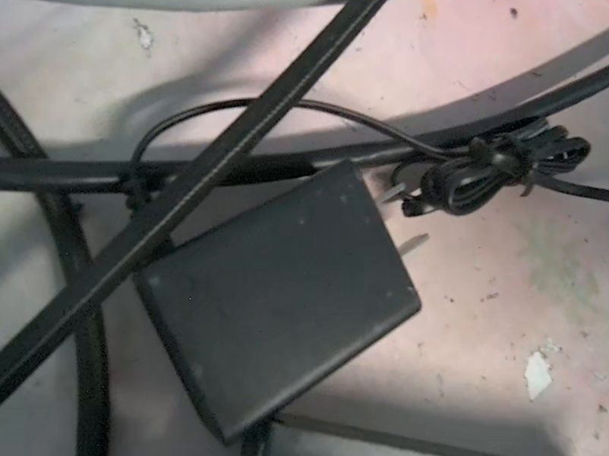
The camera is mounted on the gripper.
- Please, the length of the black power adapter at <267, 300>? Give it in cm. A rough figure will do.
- 5 cm
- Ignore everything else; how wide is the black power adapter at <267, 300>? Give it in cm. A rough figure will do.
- 3 cm
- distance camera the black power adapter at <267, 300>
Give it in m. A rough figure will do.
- 0.10 m
